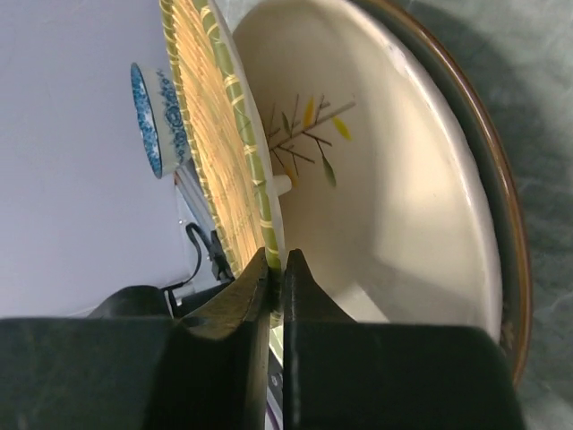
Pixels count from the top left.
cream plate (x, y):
(376, 179)
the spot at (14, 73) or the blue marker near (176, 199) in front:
not visible
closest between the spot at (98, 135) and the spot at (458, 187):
spot at (458, 187)
